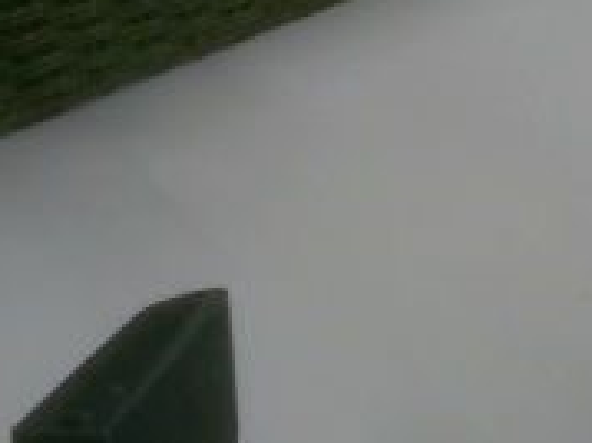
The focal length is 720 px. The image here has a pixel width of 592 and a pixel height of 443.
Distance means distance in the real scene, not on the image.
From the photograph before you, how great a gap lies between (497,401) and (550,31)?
24.9cm

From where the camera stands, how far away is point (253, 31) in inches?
16.85

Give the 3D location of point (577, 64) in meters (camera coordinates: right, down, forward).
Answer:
(0.142, -0.080, 0.352)

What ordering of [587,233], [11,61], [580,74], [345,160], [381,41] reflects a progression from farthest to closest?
[381,41]
[11,61]
[580,74]
[345,160]
[587,233]

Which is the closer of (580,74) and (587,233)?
(587,233)

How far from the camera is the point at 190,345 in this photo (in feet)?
0.28

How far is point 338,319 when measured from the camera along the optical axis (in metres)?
0.25

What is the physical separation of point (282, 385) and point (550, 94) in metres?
0.20

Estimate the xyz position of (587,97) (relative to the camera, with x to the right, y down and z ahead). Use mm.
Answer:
(137, -59, 326)

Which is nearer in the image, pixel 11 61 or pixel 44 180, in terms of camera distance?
pixel 44 180

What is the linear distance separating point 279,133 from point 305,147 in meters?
0.02

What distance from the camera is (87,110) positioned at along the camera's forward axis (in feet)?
1.28

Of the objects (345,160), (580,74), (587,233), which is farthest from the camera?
(580,74)

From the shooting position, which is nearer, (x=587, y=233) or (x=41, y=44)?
(x=587, y=233)

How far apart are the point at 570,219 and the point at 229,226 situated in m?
0.14

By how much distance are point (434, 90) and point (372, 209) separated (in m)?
0.09

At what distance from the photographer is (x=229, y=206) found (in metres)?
0.31

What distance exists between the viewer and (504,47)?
14.80 inches

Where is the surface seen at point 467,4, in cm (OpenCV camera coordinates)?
(10.2, -12.7, 42.2)

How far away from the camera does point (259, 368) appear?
238 mm

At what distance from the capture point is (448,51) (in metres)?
0.38

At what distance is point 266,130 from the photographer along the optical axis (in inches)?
13.77

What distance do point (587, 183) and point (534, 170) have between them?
23 mm
